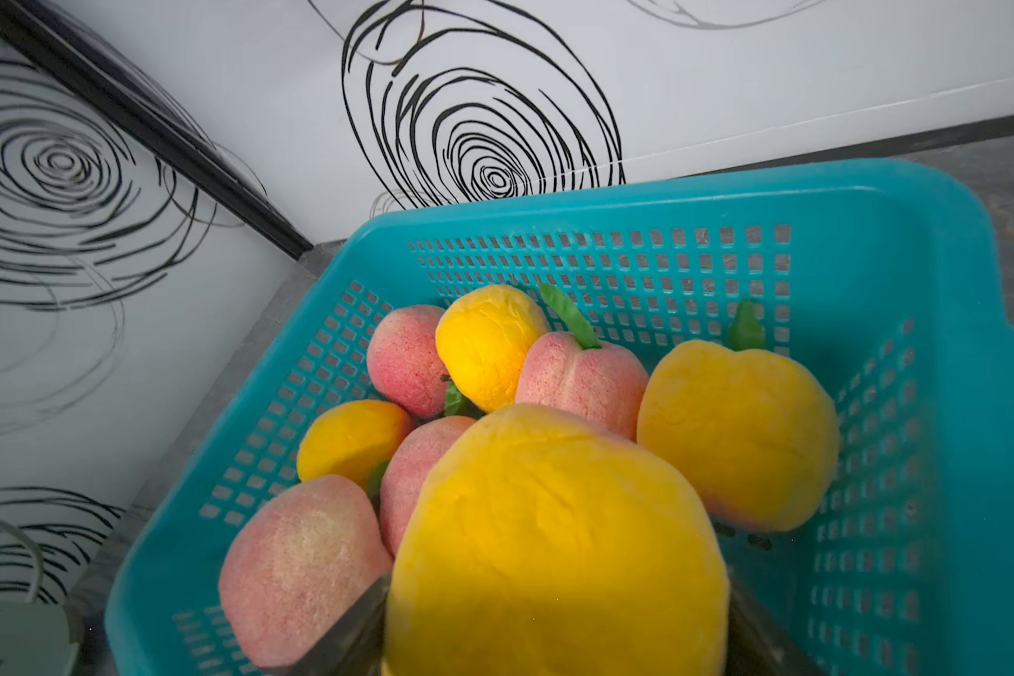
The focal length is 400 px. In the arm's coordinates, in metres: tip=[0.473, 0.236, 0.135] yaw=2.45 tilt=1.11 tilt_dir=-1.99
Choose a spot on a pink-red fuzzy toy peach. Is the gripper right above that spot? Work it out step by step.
Pink-red fuzzy toy peach: at (308, 556)
Going straight down, the gripper lands at: (577, 554)
Error right in the image ≈ -0.142 m
Error up in the image ≈ 0.006 m
Image right, in the arm's axes = (cos(yaw), sin(yaw)) = (cos(2.45), sin(2.45)) = (-0.770, 0.638)
Image up, in the arm's axes = (-sin(yaw), cos(yaw)) = (-0.638, -0.770)
Move = error right × image right + error up × image up = -0.142 × (-0.770, 0.638) + 0.006 × (-0.638, -0.770) = (0.106, -0.095) m
New position = tip + move = (0.473, 0.236) + (0.106, -0.095) = (0.579, 0.141) m
Distance to move = √(0.106² + (-0.095)²) = 0.142 m
Lined up (within 0.02 m)? 0.142 ≥ 0.02, so no
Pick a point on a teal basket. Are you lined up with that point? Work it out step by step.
Teal basket: at (914, 586)
Going straight down, the gripper lands at: (577, 554)
Error right in the image ≈ 0.069 m
Error up in the image ≈ -0.005 m
Image right, in the arm's axes = (cos(yaw), sin(yaw)) = (cos(2.45), sin(2.45)) = (-0.770, 0.638)
Image up, in the arm's axes = (-sin(yaw), cos(yaw)) = (-0.638, -0.770)
Move = error right × image right + error up × image up = 0.069 × (-0.770, 0.638) + (-0.005) × (-0.638, -0.770) = (-0.050, 0.048) m
New position = tip + move = (0.473, 0.236) + (-0.050, 0.048) = (0.423, 0.284) m
Distance to move = √((-0.050)² + 0.048²) = 0.069 m
Lined up (within 0.02 m)? 0.069 ≥ 0.02, so no
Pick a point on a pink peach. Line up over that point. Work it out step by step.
Pink peach: at (403, 363)
Going straight down, the gripper lands at: (577, 554)
Error right in the image ≈ -0.151 m
Error up in the image ≈ 0.112 m
Image right, in the arm's axes = (cos(yaw), sin(yaw)) = (cos(2.45), sin(2.45)) = (-0.770, 0.638)
Image up, in the arm's axes = (-sin(yaw), cos(yaw)) = (-0.638, -0.770)
Move = error right × image right + error up × image up = -0.151 × (-0.770, 0.638) + 0.112 × (-0.638, -0.770) = (0.045, -0.183) m
New position = tip + move = (0.473, 0.236) + (0.045, -0.183) = (0.518, 0.053) m
Distance to move = √(0.045² + (-0.183)²) = 0.188 m
Already lined up (within 0.02 m)? 0.188 ≥ 0.02, so no
